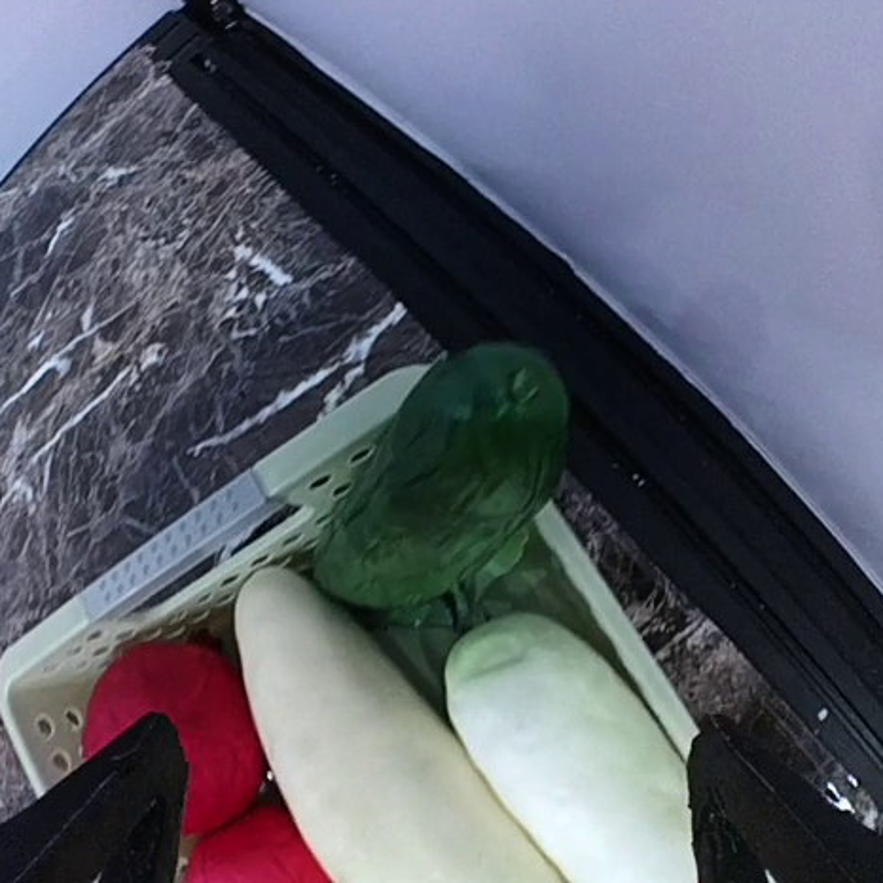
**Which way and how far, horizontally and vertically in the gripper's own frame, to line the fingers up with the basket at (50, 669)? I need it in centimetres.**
The alignment correction needed for the basket at (50, 669) in the gripper frame is 14.1 centimeters to the left and 7.6 centimeters down.

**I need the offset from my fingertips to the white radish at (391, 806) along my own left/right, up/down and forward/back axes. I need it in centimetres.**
1.4 centimeters to the left, 9.5 centimeters down and 4.8 centimeters forward from the fingertips.

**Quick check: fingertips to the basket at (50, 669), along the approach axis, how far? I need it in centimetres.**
It's 7.7 centimeters.

